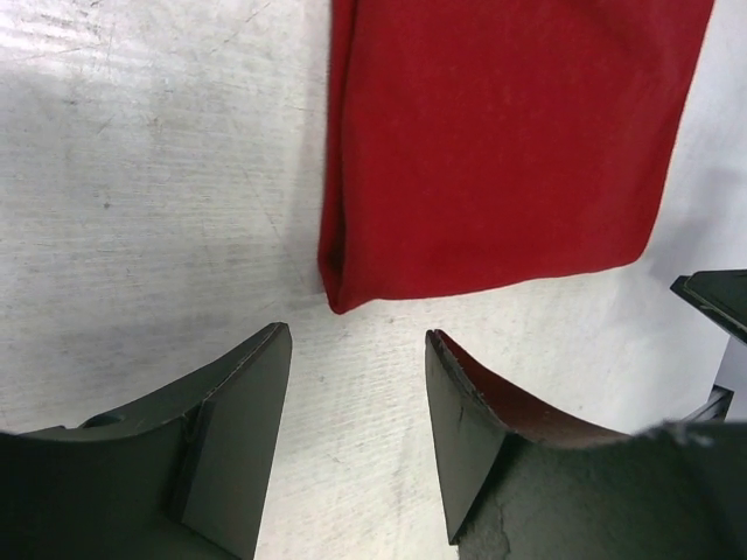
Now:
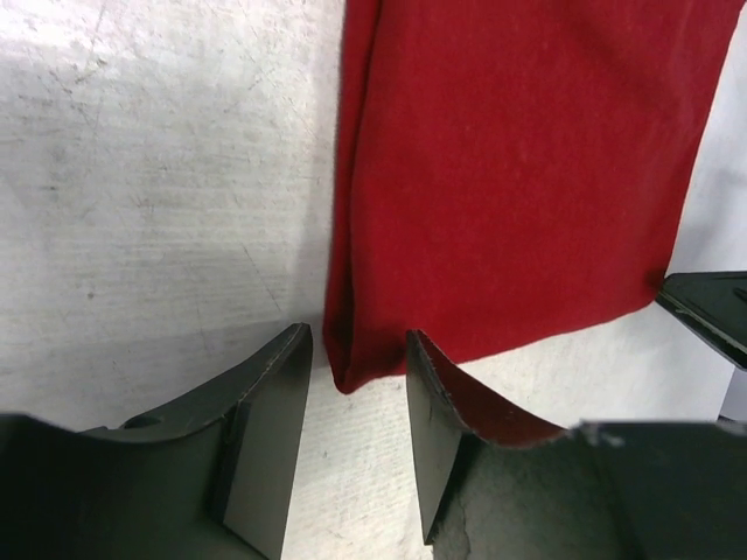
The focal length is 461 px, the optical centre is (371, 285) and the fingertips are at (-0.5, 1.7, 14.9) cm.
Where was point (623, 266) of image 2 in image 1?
[608, 222]
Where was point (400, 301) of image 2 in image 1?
[389, 231]
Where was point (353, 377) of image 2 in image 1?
[346, 297]
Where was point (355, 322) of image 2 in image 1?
[347, 249]
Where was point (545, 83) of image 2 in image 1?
[528, 29]
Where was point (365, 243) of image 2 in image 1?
[356, 173]
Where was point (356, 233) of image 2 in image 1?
[347, 166]
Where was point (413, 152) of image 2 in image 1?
[399, 89]
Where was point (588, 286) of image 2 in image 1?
[574, 233]
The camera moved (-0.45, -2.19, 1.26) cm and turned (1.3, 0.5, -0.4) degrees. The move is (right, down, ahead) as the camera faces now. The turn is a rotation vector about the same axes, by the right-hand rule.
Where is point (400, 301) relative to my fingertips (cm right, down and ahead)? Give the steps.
Same point in image 1: (389, 231)
Lens distortion: small
Without the rotation = (389, 231) rotated by (-1.3, -0.5, 0.4) degrees = (385, 242)
Disparity in y = 242 − 301 = -59 px
Pixels from centre = 242 − 285 = -43 px
Depth = (focal length × move down − pixels from centre × move ahead) / disparity = (461 × (-2.19) − (-43) × 1.26) / (-59) = (-1009.59 − (-54.18)) / (-59) = -955.41 / (-59) = 16.2 cm
Right of the camera = (x − centre x) × depth / focal length = (400 − 371) × 16.2 / 461 = 1.0 cm
Down from the camera = (y − centre y) × depth / focal length = (301 − 285) × 16.2 / 461 = 0.6 cm
From the fingertips = (right, down, depth) − fingertips = (1.0, 0.6, 16.2) − (-0.5, 1.7, 14.9) = (1.5, -1.1, 1.3) cm
Between the fingers? no
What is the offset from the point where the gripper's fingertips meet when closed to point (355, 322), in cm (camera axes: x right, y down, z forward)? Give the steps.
Same point in image 1: (347, 249)
Lens distortion: small
Without the rotation = (347, 249) rotated by (-1.3, -0.5, 0.4) degrees = (343, 259)
Disparity in y = 259 − 322 = -63 px
Pixels from centre = 259 − 285 = -26 px
Depth = (focal length × move down − pixels from centre × move ahead) / disparity = (461 × (-2.19) − (-26) × 1.26) / (-63) = (-1009.59 − (-32.76)) / (-63) = -976.83 / (-63) = 15.5 cm
Right of the camera = (x − centre x) × depth / focal length = (355 − 371) × 15.5 / 461 = -0.5 cm
Down from the camera = (y − centre y) × depth / focal length = (322 − 285) × 15.5 / 461 = 1.2 cm
From the fingertips = (right, down, depth) − fingertips = (-0.5, 1.2, 15.5) − (-0.5, 1.7, 14.9) = (0.0, -0.5, 0.6) cm
Between the fingers? maybe
